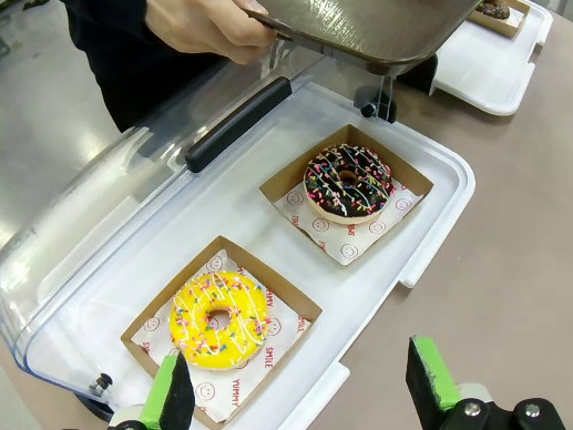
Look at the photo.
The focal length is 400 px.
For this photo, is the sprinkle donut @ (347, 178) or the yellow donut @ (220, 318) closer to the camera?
yellow donut

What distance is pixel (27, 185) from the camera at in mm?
1784

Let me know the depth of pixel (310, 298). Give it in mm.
360

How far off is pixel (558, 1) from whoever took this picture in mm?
1111

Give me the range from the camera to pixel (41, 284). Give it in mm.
219

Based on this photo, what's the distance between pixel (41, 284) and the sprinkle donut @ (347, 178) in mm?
311

